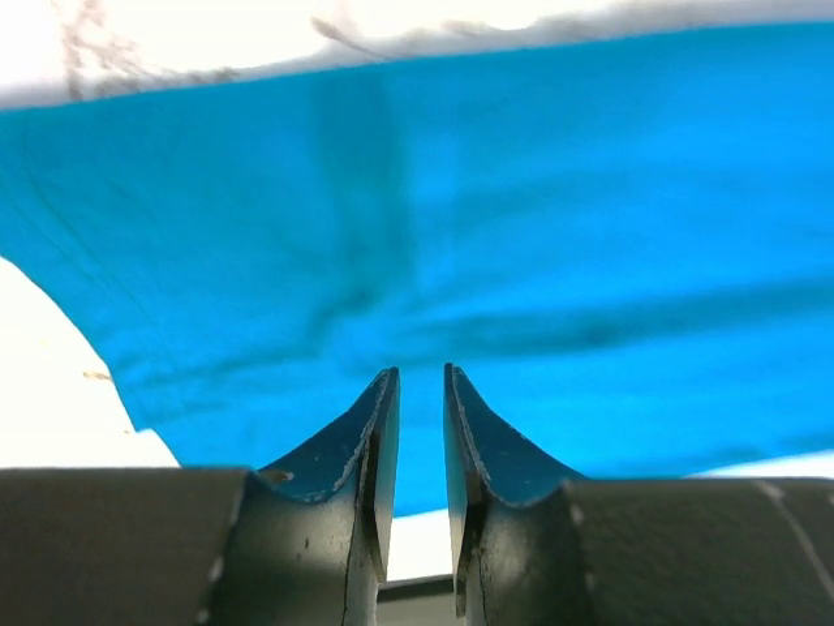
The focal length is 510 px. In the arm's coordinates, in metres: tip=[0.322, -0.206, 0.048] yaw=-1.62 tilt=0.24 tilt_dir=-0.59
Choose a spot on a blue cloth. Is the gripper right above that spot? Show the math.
Blue cloth: pixel (592, 224)
Spot straight below the gripper: (408, 315)
Gap right in the image: about 0.057 m
Gap up in the image: about 0.032 m
Image right, in the arm's axes = (cos(yaw), sin(yaw)) = (cos(-1.62), sin(-1.62)) = (-0.049, -0.999)
Image up, in the arm's axes = (-sin(yaw), cos(yaw)) = (0.999, -0.049)
Move = gap right * image right + gap up * image up = 0.057 * (-0.049, -0.999) + 0.032 * (0.999, -0.049) = (0.029, -0.059) m
Target = tip + move = (0.322, -0.206) + (0.029, -0.059) = (0.351, -0.265) m
Length of the move = sqrt(0.029^2 + (-0.059)^2) = 0.066 m
Lined up (within 0.02 m)? 0.066 >= 0.02, so no
